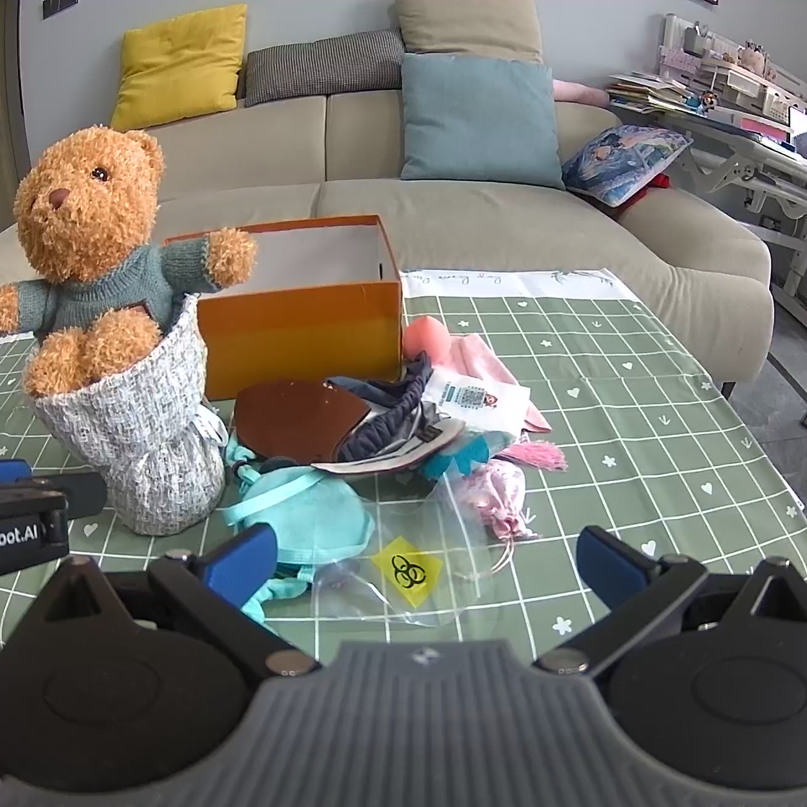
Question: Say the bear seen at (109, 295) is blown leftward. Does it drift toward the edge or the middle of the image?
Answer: The edge

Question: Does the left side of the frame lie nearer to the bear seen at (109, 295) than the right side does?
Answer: Yes

